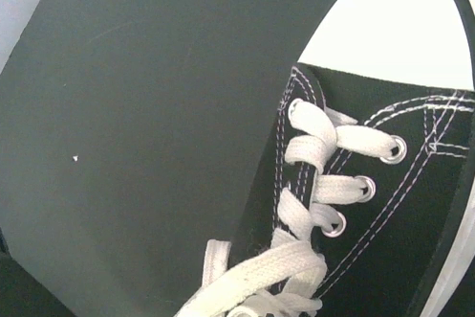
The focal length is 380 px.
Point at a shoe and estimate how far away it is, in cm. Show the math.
Position in the image: (377, 188)
Endpoints: (255, 177), (454, 289)
Size in pixels = sqrt((454 - 255)**2 + (289 - 177)**2) = 228 px
Real size ~ 8.4 cm
Distance = focal length * real size / size in pixels = 380 * 8.4 / 228 = 14.0 cm
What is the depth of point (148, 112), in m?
0.262
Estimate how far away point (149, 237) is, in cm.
23.1
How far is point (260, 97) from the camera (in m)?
0.207
